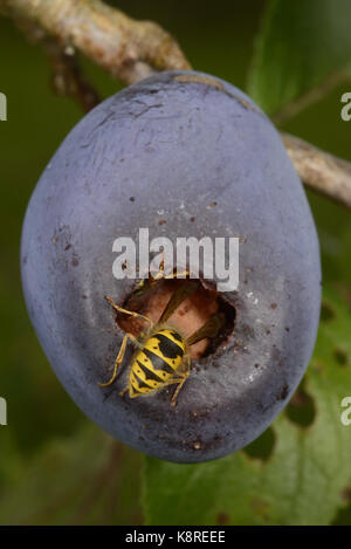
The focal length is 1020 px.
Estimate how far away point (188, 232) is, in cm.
12.5
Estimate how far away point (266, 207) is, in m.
0.129
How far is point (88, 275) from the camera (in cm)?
12.6
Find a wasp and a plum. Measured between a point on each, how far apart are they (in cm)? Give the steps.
Wasp: pixel (162, 347), depth ≈ 12.5 cm
Plum: pixel (176, 194), depth ≈ 12.6 cm
Gap in the image plane ≈ 1.9 cm
Depth gap = 12.6 - 12.5 = 0.1 cm
Straight-line distance = √(gap in the image plane² + depth gap²) = √(1.9² + 0.1²) = 1.9 cm
